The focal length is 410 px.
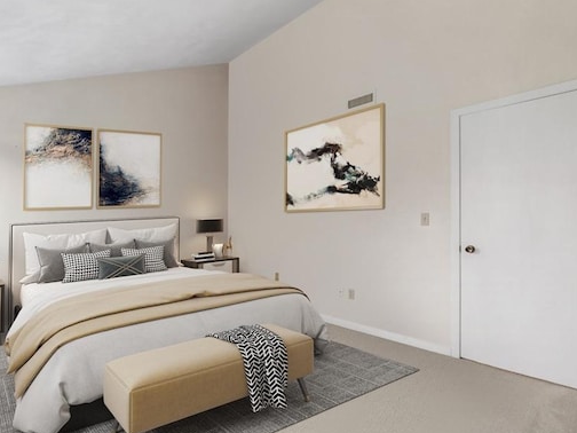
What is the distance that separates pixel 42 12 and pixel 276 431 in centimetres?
335

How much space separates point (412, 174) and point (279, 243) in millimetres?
2122

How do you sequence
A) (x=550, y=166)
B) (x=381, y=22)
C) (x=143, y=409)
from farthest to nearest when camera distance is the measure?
(x=381, y=22) > (x=550, y=166) > (x=143, y=409)

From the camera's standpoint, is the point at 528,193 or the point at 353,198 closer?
the point at 528,193

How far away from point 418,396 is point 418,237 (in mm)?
1494

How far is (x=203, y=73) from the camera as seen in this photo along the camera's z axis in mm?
5995

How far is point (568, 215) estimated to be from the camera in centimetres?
292

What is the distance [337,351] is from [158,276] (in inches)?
72.7

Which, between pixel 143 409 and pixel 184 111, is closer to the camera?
pixel 143 409

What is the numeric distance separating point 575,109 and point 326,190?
2.40 meters

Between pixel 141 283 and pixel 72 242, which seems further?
pixel 72 242

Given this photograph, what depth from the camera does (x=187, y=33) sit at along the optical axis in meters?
4.49

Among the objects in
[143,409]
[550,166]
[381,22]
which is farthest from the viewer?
[381,22]

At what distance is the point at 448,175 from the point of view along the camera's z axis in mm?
3593

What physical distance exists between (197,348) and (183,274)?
199 cm

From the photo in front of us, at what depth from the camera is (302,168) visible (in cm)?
503

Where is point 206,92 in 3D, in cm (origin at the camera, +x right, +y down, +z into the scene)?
(-120, -181, 601)

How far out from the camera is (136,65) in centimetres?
500

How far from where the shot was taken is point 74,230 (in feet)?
15.3

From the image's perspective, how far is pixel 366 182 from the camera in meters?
4.26

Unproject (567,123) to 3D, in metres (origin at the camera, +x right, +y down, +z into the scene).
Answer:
(1.91, -0.64, 2.94)

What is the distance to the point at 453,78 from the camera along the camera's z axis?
11.7ft

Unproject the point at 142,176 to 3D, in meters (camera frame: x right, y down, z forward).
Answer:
(-1.91, -0.51, 5.32)
